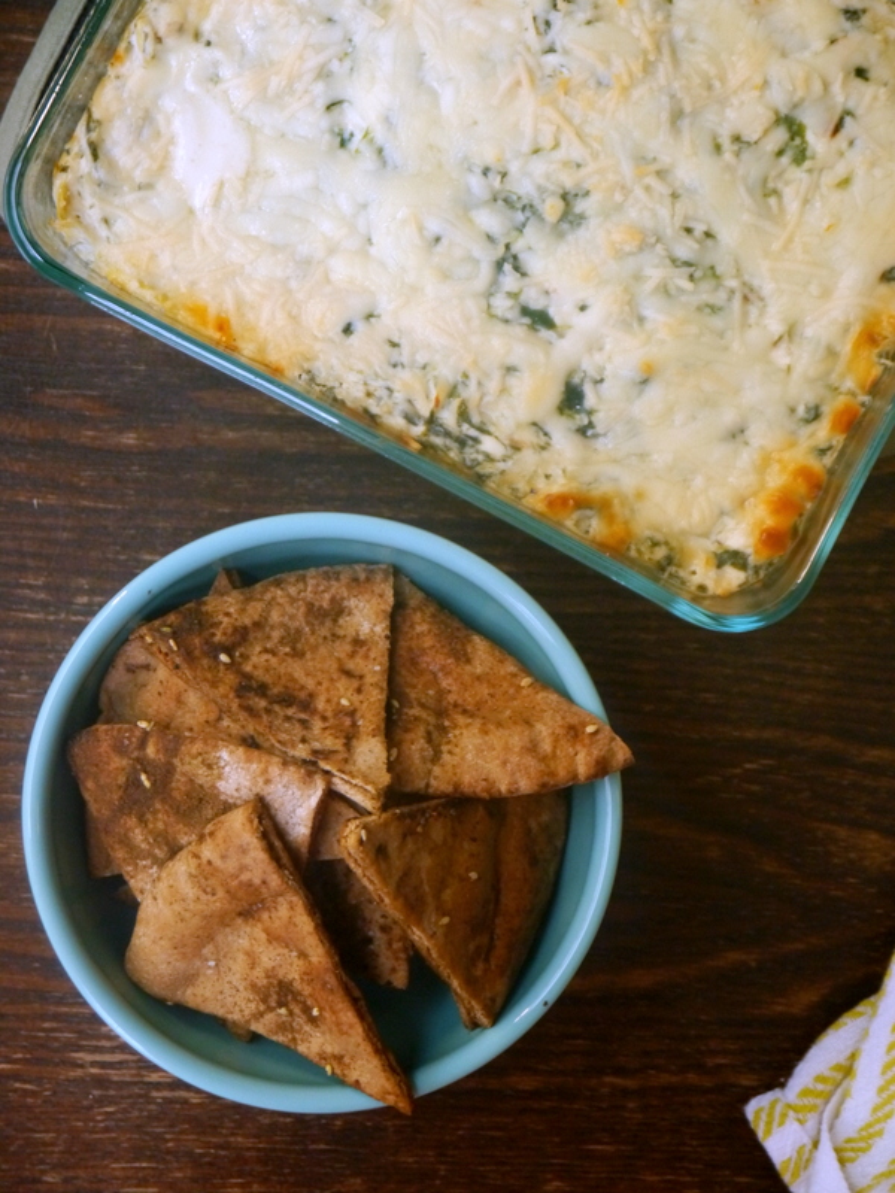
To fit around the teal ceramic bowl, the fingers should spread 6.3 in.
In this image, the depth of the toasted pita bread wedge at (257,953) is roughly 18.8 in.
From the image, the width of the blue bowl rim at (121,624) is estimated at 6.2 in.
